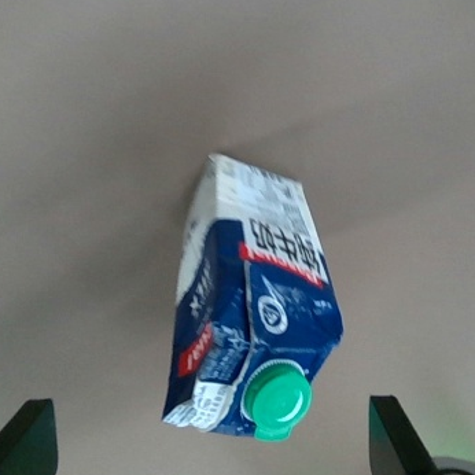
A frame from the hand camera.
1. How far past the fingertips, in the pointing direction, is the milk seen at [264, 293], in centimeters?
9.0 cm.
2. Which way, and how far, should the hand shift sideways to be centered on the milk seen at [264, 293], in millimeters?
Right 20 mm.
